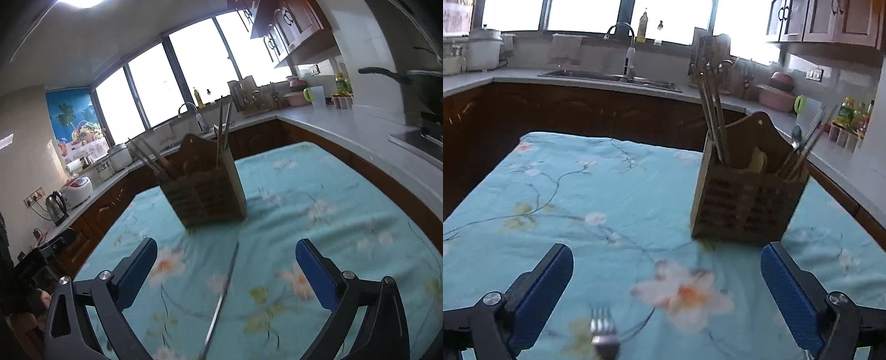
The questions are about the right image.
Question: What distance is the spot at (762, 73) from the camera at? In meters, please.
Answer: Close to 1.661 m.

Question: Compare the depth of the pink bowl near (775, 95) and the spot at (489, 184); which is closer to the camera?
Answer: The closer one is the spot at (489, 184).

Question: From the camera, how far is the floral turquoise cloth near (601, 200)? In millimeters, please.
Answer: I'd say 408 mm.

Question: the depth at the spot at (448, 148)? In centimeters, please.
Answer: Roughly 90.0 cm from the viewpoint.

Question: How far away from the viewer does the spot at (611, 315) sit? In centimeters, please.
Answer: 23.0 cm or so.

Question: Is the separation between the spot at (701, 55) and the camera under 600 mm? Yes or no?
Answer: no

